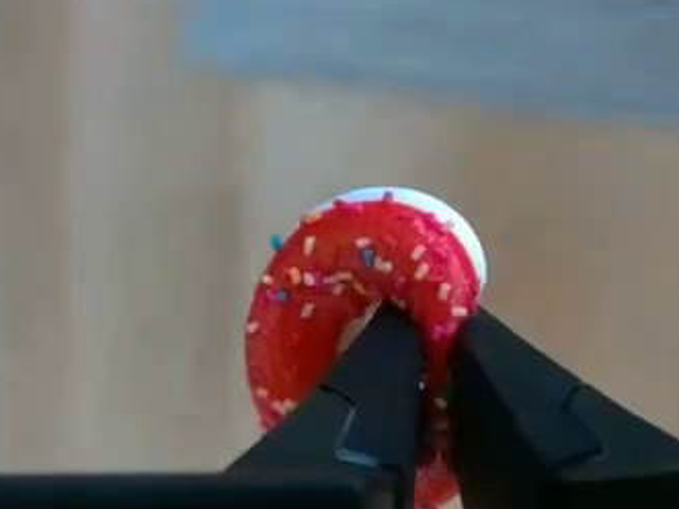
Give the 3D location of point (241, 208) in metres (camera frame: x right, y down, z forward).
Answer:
(-0.022, -0.010, 0.151)

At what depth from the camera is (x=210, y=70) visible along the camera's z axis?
150 mm

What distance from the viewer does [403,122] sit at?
0.464 feet

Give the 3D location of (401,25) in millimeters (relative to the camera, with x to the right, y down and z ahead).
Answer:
(13, -49, 140)

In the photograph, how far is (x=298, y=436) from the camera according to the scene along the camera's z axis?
0.210 feet

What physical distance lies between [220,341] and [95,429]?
3.9 centimetres

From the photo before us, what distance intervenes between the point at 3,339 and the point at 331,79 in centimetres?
10.2

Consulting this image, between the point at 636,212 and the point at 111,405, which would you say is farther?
the point at 111,405

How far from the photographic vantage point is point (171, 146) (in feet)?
0.505

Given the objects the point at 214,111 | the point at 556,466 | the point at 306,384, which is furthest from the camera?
the point at 214,111

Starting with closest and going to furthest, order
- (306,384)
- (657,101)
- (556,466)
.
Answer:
1. (556,466)
2. (306,384)
3. (657,101)

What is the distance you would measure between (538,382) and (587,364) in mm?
68

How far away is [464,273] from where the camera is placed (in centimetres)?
9.4

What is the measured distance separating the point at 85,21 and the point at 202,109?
3.6 centimetres

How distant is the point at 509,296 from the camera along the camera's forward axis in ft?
0.456

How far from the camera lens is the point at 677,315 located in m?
0.131

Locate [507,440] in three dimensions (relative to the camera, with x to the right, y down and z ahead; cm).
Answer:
(1.8, 2.0, 7.1)

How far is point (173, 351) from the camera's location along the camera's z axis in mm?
157

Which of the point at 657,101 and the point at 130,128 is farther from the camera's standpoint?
the point at 130,128

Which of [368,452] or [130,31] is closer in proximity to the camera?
[368,452]

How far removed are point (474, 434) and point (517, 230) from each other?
0.064m

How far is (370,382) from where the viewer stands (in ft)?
0.248
